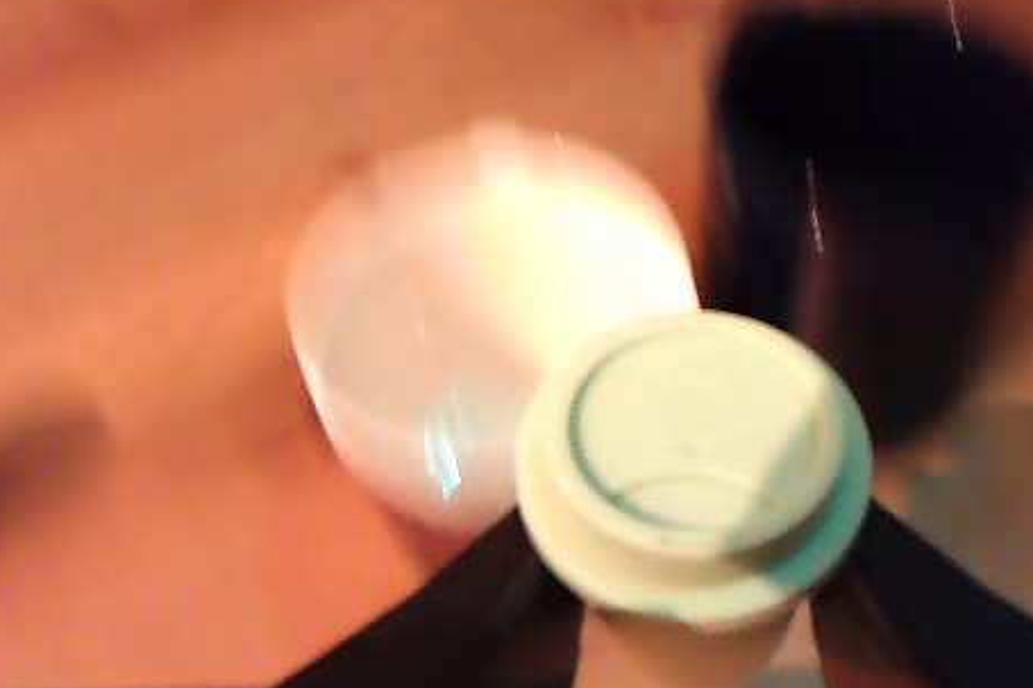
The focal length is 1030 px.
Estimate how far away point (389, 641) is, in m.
0.089
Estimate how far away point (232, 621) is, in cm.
24.9
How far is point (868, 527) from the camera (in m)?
0.107
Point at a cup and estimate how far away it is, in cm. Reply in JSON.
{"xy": [893, 146], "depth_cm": 28.5}
